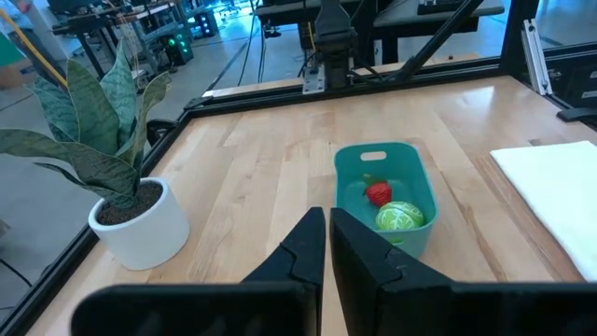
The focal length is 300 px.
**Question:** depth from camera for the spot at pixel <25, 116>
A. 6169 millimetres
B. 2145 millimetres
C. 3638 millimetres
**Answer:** C

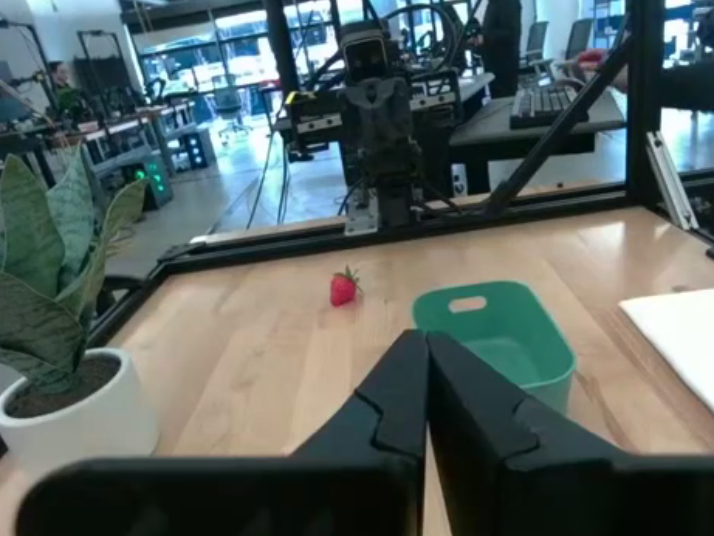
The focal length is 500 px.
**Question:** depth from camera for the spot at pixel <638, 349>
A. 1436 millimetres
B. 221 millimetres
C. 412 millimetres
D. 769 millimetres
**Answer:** C

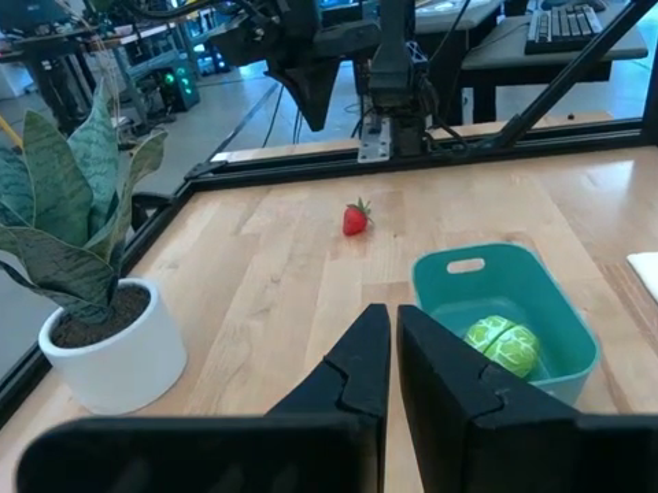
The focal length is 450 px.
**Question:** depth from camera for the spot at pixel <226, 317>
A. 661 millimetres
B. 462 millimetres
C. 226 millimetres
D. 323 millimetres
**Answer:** B

